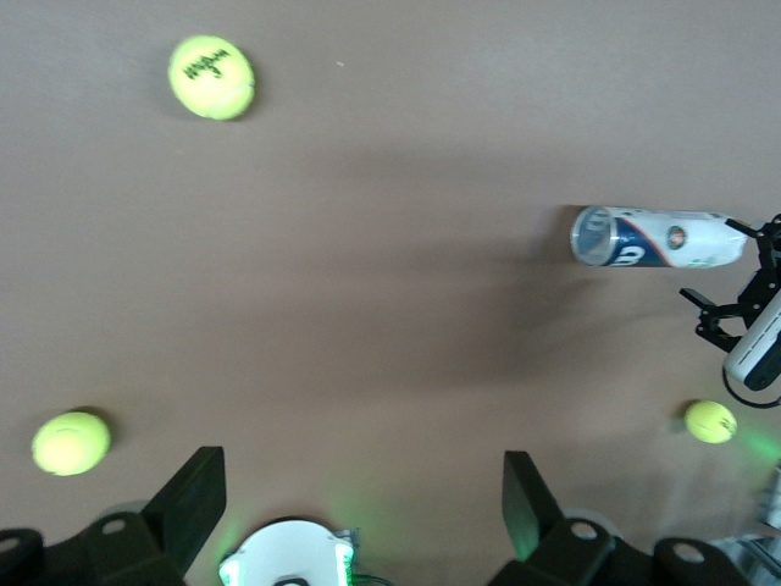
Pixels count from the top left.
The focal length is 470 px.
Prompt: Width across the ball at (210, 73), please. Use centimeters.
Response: 7.0cm

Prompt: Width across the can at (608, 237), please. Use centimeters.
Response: 6.8cm

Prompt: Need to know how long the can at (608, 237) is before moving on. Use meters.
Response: 0.218m

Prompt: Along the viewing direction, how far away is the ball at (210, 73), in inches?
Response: 15.5in

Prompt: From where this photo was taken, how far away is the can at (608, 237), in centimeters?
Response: 54.5cm

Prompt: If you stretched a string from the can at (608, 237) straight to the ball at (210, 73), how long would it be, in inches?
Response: 17.5in

